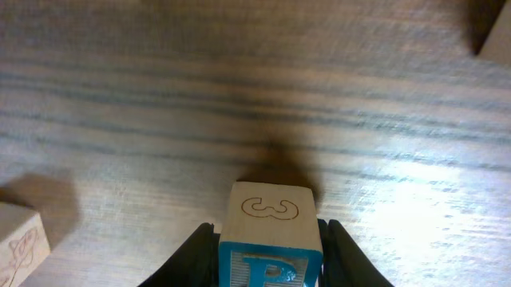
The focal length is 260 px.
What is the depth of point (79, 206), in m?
0.115
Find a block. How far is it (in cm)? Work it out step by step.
Location: (270, 249)
Edge pixels: (220, 234), (318, 234)
Size in pixels = 318 - 220 = 98 px
Physical size ≈ 3.0 cm
Distance = focal length * physical size / size in pixels = 260 * 3.0 / 98 = 8.0 cm
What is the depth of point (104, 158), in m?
0.102
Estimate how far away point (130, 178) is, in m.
0.105
